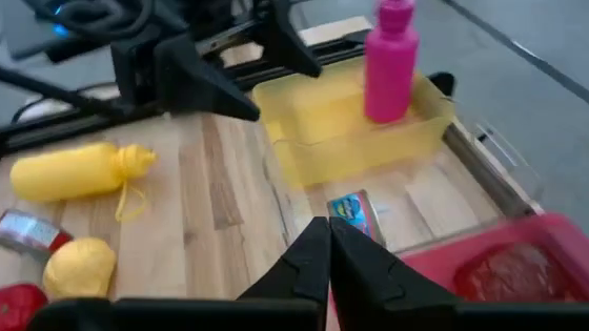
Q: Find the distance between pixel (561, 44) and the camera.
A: The camera is 210.0 centimeters from pixel (561, 44).
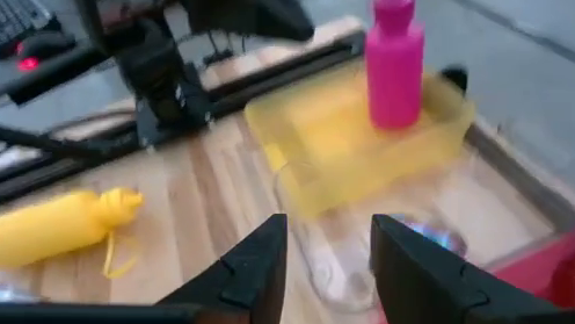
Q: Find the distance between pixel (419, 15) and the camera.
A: The camera is 246.7 centimeters from pixel (419, 15).
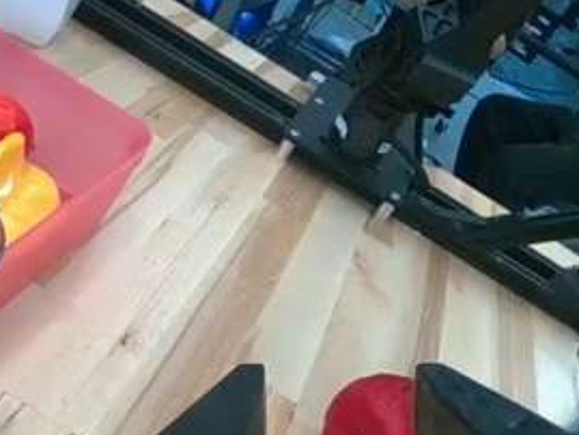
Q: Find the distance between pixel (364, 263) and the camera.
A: The camera is 56.7 centimeters from pixel (364, 263).
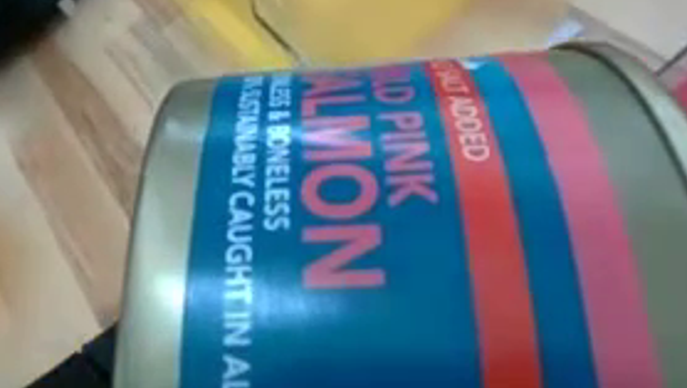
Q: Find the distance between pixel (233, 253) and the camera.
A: The camera is 5.9 centimeters from pixel (233, 253).
